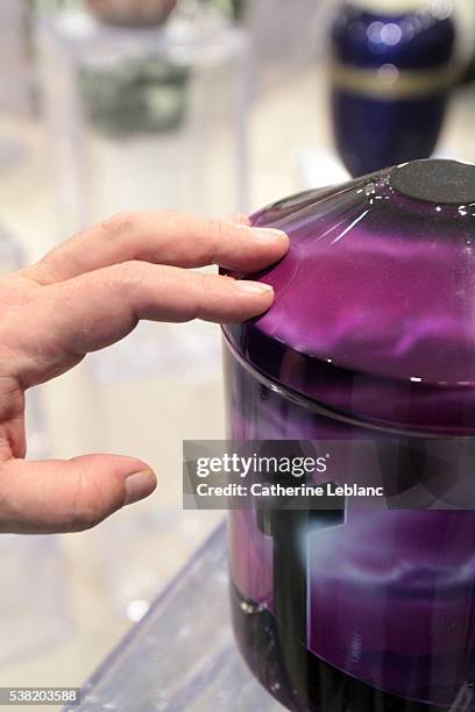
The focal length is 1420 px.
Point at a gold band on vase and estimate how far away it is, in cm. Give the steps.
Pixel: (394, 80)
Endpoints: (332, 80), (456, 80)
Apparent size = 456 − 332 = 124 px
Real size ≈ 15.0 cm
Depth = focal length × real size / apparent size = 1420 × 15.0 / 124 = 171.8 cm
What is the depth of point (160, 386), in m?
1.53
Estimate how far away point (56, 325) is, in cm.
75.0
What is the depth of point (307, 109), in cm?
229.8
